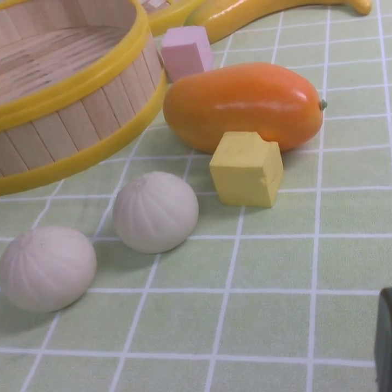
**the camera and the basket at (59, 119) less than 0.5 m apart? True or false?**
True

**Using depth, how far is the spot at pixel (183, 25) from the basket at (59, 119)? [metres]**
0.184 m

**I need the depth offset of the spot at pixel (183, 25) relative to the spot at pixel (152, 106), please. [metres]**
0.070 m

**The spot at pixel (236, 220) vs the spot at pixel (66, 367), which is nearer the lens?**
The spot at pixel (66, 367)

**Now determine: the spot at pixel (381, 205) or the spot at pixel (235, 346), which is farther from the camera?**
The spot at pixel (381, 205)

**i need the depth for the spot at pixel (271, 78)
[metres]**
0.314 m

